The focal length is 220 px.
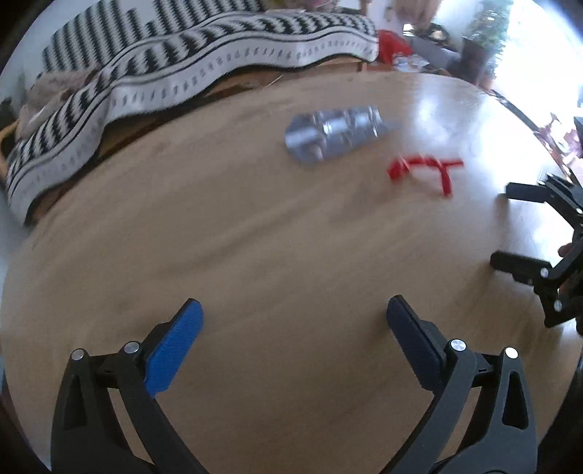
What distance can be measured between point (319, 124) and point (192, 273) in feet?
0.501

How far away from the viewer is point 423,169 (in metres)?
0.166

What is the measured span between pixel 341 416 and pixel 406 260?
0.099 meters

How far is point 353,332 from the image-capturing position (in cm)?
10.9

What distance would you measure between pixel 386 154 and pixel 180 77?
62.5cm

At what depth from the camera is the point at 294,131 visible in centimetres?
17.1

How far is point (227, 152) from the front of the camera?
0.577ft

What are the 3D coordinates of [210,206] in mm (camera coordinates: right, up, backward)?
(-58, 21, -150)

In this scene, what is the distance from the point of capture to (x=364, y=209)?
0.146 m

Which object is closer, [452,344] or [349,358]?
[452,344]

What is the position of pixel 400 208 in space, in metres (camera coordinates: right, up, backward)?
(0.077, 0.020, -0.146)

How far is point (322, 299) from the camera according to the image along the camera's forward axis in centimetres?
11.9

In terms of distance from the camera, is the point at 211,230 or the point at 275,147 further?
the point at 275,147

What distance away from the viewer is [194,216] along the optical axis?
0.478 feet

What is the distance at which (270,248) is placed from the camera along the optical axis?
134 millimetres

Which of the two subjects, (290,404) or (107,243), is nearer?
(290,404)

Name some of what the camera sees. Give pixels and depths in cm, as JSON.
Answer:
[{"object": "wooden worktop", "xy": [255, 255], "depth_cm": 13.2}, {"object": "silver foil blister pack", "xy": [333, 133], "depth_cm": 17.6}]

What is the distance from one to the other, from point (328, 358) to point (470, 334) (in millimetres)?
97
